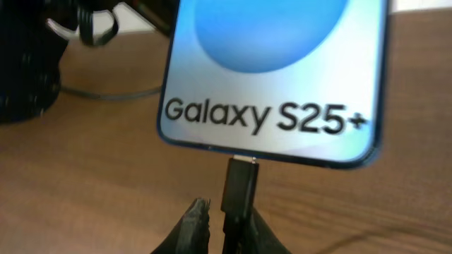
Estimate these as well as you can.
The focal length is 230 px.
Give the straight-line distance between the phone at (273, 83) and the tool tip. 5.6 centimetres
